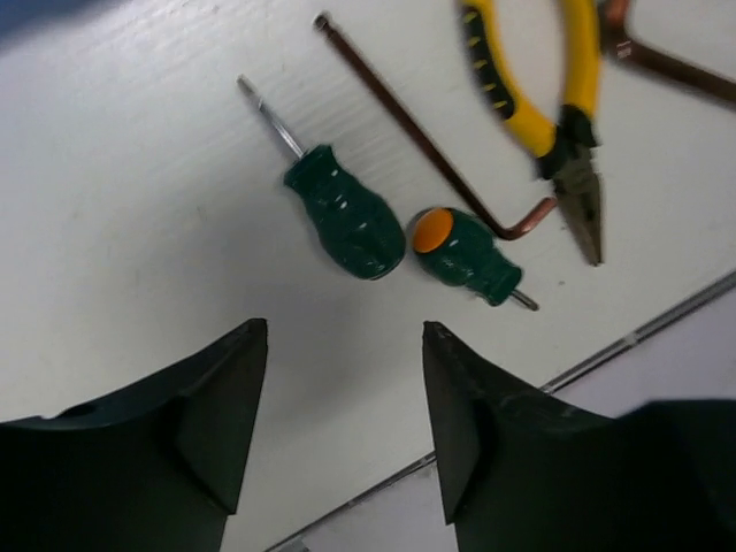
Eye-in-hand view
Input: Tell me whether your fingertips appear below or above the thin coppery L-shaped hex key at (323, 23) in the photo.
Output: below
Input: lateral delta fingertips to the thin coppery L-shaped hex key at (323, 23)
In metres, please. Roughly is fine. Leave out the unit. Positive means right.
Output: -0.01
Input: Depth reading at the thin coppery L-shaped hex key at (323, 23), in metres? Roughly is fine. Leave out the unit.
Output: 0.18
